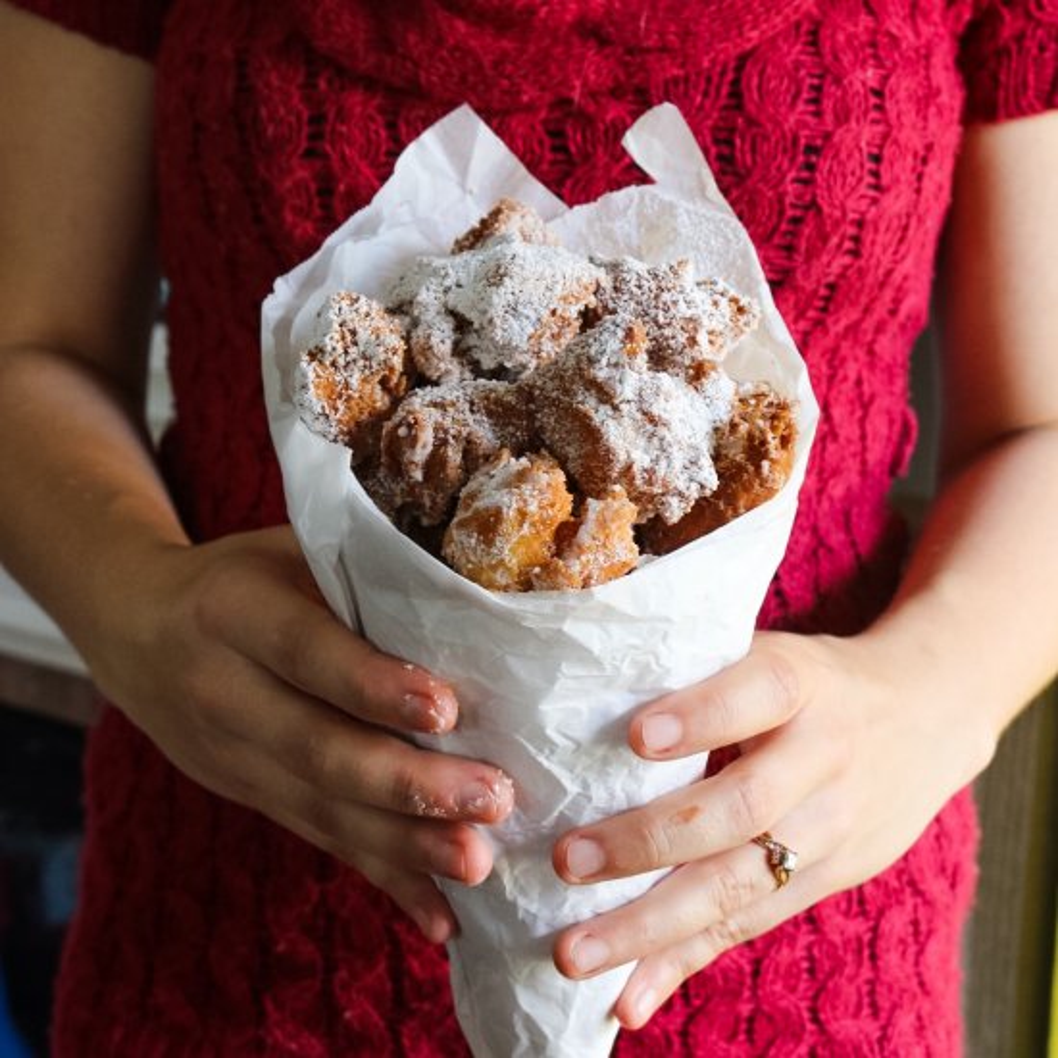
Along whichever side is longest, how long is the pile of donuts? 159 mm
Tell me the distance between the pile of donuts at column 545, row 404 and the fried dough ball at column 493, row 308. 35 mm
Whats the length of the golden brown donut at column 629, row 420 63 mm
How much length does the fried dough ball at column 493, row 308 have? 64 mm
